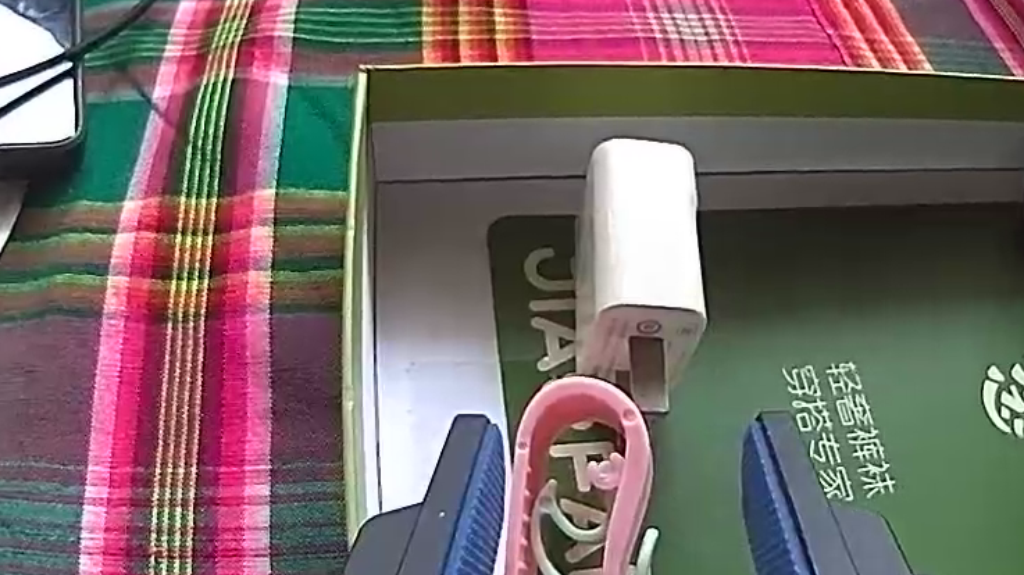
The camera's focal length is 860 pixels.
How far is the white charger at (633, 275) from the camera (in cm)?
15.8
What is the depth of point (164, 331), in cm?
16.2
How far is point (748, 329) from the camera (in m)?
0.184
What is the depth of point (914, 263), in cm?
20.5
